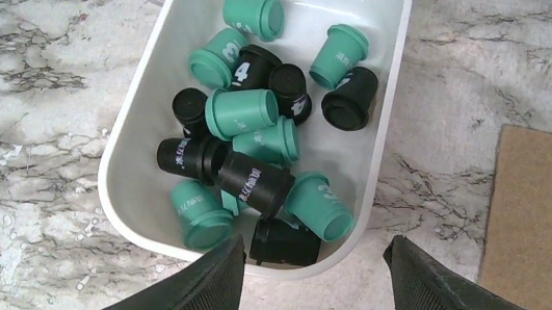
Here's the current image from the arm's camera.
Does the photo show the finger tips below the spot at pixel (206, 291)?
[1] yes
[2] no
[2] no
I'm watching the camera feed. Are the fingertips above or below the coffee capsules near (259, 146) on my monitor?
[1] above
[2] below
[2] below
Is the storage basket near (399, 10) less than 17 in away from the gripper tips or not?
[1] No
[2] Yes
[2] Yes
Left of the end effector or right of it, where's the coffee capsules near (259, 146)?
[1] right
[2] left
[2] left
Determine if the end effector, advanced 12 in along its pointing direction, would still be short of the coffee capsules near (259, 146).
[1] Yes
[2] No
[2] No
